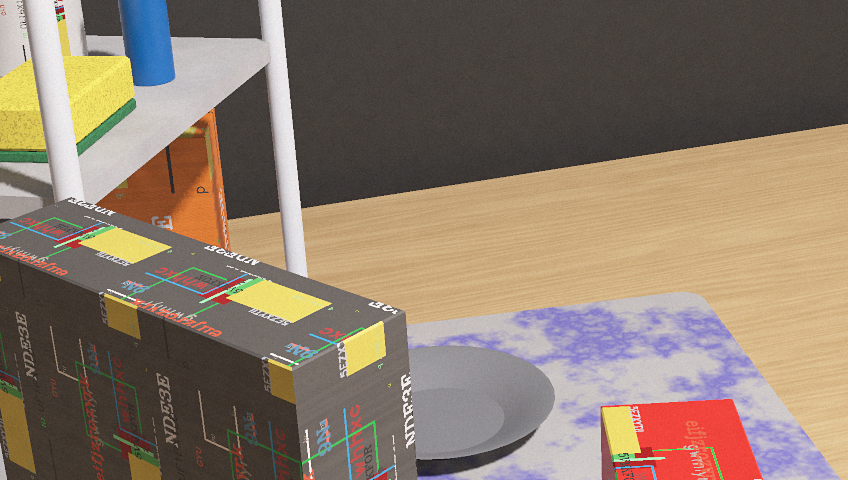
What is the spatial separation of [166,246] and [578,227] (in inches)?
30.97

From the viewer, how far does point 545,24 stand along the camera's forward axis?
1.488 m

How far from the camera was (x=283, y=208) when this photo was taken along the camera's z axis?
1048 millimetres

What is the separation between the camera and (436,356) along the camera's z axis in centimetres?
112.0

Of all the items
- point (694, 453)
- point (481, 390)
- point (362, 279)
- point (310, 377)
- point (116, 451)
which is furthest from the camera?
point (362, 279)

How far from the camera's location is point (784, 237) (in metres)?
1.318

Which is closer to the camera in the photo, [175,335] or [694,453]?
[175,335]

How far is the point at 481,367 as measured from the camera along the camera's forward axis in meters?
1.107

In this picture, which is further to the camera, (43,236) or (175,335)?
(43,236)

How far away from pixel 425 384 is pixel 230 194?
1.409ft

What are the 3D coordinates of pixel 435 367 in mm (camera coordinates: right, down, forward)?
(8, 90, 1113)

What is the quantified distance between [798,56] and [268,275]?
1.096m

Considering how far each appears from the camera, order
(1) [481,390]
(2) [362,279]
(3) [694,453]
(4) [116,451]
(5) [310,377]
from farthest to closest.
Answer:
(2) [362,279] > (1) [481,390] > (3) [694,453] > (4) [116,451] > (5) [310,377]

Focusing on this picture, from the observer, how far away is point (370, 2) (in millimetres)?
1435

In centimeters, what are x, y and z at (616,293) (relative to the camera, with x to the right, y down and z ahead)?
(15.0, 4.2, 123.8)

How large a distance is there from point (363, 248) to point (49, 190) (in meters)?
0.589

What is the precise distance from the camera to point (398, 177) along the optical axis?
4.939ft

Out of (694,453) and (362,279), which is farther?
(362,279)

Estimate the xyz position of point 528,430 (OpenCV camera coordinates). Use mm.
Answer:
(67, 121, 1010)

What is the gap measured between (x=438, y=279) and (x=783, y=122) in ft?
1.617

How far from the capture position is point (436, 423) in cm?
105.7

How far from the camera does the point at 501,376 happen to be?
1.095 metres

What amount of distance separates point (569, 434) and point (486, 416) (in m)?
0.058
